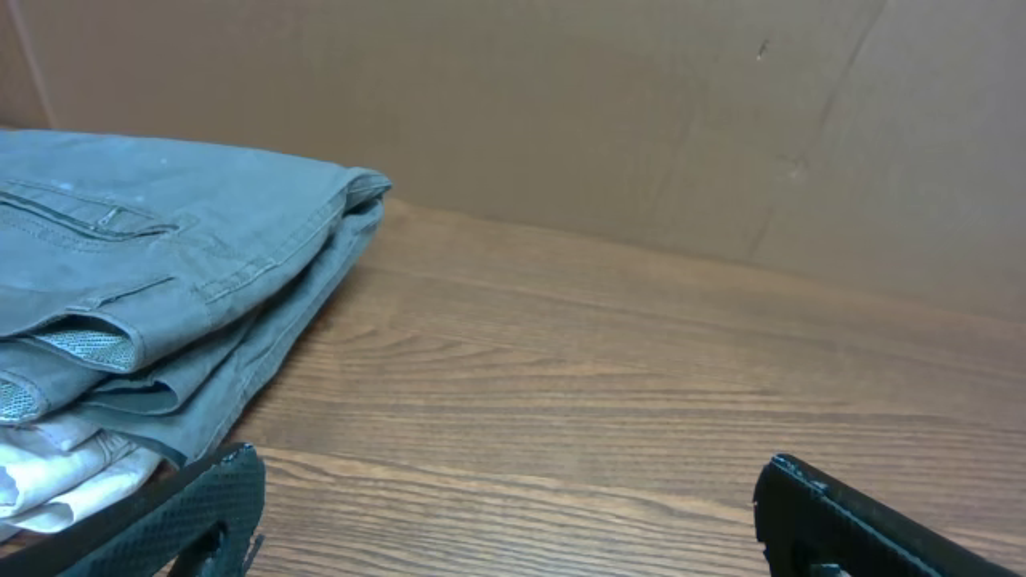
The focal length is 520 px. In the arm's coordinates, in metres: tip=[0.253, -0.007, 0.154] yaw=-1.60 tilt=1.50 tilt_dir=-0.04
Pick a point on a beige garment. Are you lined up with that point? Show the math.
Beige garment: pixel (48, 483)
Where the gripper would land if lowered straight down: below the picture
Gap right in the picture: about -0.168 m
Gap up in the picture: about 0.081 m
Picture right, in the arm's axes = (cos(yaw), sin(yaw)) = (cos(-1.60), sin(-1.60)) = (-0.029, -1.000)
Picture up, in the arm's axes = (-sin(yaw), cos(yaw)) = (1.000, -0.029)
Move = gap right * picture right + gap up * picture up = -0.168 * (-0.029, -1.000) + 0.081 * (1.000, -0.029) = (0.086, 0.166) m
Goal = tip + move = (0.253, -0.007) + (0.086, 0.166) = (0.339, 0.159) m
Distance to move = sqrt(0.086^2 + 0.166^2) = 0.187 m
Lined up (within 0.02 m)? 0.187 >= 0.02, so no
